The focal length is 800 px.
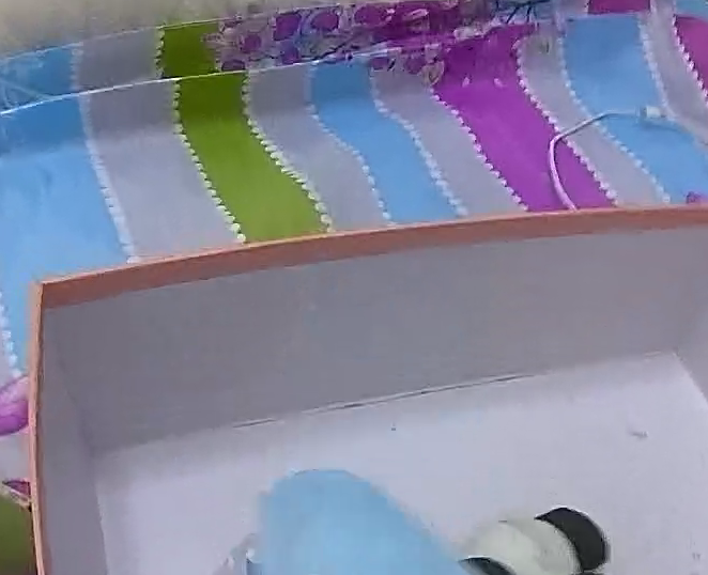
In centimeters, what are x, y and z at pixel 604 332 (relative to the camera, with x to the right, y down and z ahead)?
(13.0, 2.2, 40.4)

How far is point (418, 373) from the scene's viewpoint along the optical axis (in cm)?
38.9

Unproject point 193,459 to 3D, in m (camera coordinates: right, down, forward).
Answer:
(-0.077, 0.079, 0.368)

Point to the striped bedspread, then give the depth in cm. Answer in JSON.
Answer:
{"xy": [286, 118], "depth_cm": 54.1}

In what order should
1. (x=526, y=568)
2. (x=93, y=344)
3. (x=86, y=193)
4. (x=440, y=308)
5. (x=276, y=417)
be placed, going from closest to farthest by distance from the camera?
1. (x=526, y=568)
2. (x=93, y=344)
3. (x=440, y=308)
4. (x=276, y=417)
5. (x=86, y=193)

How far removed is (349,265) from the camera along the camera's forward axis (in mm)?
323

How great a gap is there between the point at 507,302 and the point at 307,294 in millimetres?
97

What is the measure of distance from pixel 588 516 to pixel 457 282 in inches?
5.14

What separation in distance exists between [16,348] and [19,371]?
1.5 cm

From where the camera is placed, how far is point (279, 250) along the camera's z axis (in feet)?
1.015

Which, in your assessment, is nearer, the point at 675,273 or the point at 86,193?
the point at 675,273

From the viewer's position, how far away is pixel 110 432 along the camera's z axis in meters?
0.351

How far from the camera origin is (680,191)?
0.543 m

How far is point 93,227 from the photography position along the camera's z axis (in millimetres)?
455

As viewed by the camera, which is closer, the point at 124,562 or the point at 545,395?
the point at 124,562

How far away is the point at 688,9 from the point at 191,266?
61.4 cm

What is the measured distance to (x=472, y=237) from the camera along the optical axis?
0.332 meters

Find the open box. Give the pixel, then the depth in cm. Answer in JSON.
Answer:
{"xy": [393, 246], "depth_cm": 32.4}

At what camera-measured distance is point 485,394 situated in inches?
15.95
